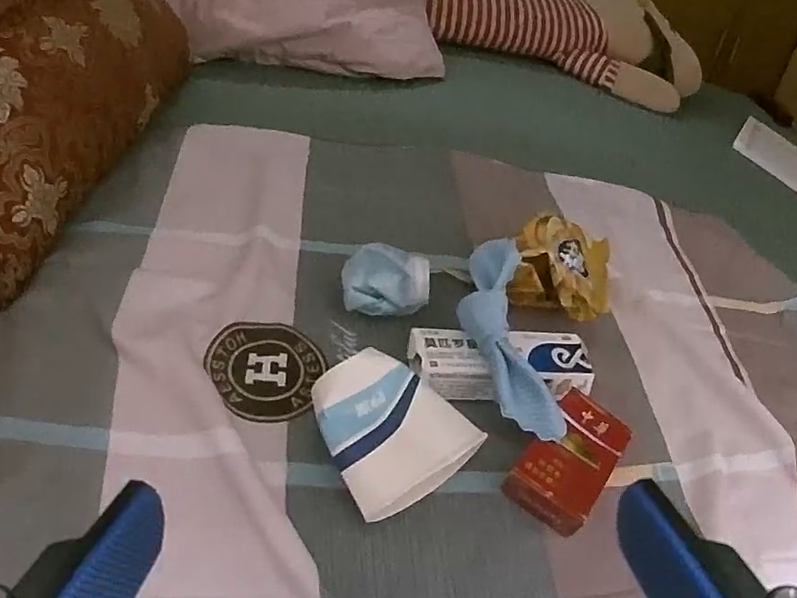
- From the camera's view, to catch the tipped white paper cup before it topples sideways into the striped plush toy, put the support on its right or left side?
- Right
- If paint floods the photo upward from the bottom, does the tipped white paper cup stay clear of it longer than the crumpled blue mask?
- No
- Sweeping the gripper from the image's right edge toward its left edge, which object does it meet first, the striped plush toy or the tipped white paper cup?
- The striped plush toy
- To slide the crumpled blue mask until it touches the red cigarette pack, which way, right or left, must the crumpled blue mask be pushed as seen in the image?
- Right
